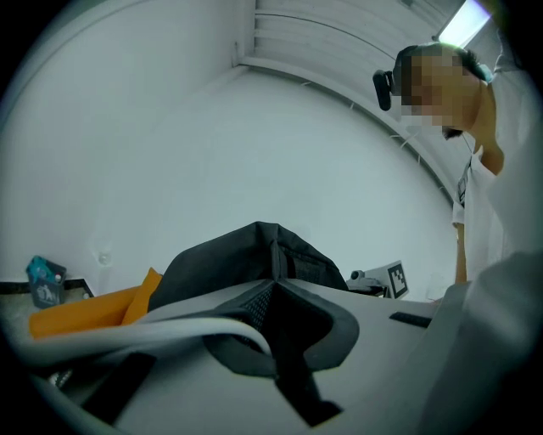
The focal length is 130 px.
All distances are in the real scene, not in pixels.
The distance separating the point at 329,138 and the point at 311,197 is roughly 55.6 centimeters.
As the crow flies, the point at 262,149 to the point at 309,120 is 51.9 centimeters.
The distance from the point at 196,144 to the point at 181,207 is 45.4 centimeters.
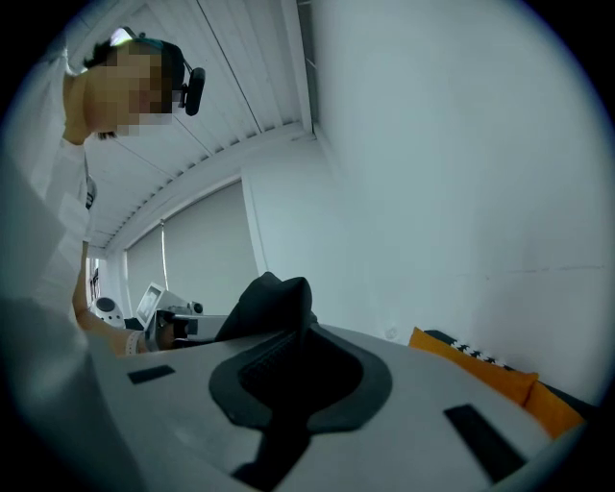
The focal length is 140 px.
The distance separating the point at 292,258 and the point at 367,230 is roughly 69.0 centimeters.
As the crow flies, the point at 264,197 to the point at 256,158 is 57.9 centimeters.
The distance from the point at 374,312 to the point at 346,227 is 80.8 centimeters.
